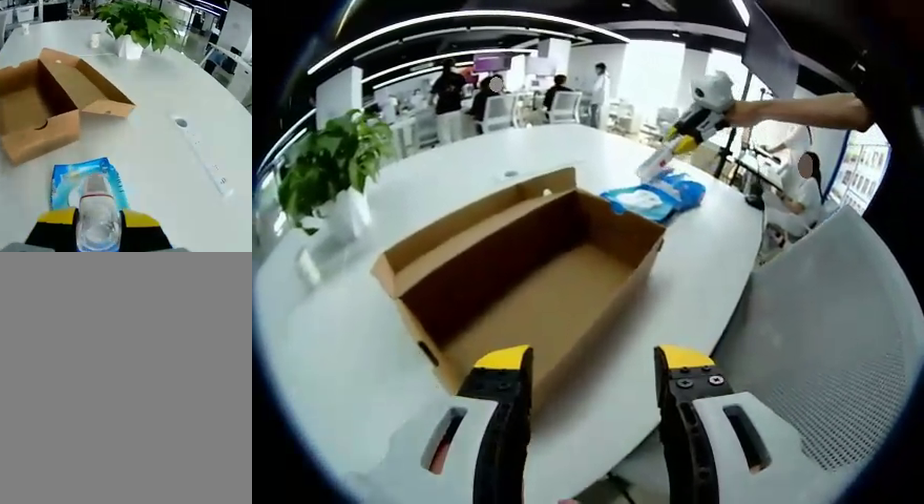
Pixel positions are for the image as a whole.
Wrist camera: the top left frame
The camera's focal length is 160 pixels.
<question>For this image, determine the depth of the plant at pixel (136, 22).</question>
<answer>56.5 cm from the camera.</answer>
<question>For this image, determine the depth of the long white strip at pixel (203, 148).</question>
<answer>42.1 cm from the camera.</answer>
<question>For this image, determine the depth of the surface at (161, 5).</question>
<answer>477.2 cm from the camera.</answer>
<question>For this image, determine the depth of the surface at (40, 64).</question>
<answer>40.1 cm from the camera.</answer>
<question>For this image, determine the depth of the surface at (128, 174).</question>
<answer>31.5 cm from the camera.</answer>
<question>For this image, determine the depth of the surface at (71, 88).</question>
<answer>41.2 cm from the camera.</answer>
